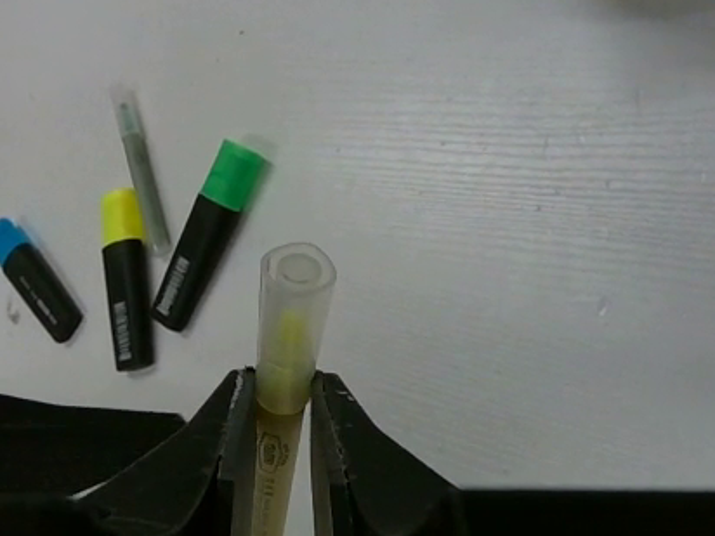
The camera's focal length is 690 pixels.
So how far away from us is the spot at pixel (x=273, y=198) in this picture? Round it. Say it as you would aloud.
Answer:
thirty-five centimetres
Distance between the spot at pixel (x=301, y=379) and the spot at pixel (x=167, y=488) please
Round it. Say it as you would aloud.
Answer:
six centimetres
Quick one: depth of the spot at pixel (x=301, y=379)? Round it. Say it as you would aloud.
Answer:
fourteen centimetres
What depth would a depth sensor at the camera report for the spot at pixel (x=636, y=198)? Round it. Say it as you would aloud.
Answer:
twenty-seven centimetres
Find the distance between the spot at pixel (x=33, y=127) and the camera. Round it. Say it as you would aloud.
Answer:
forty-six centimetres
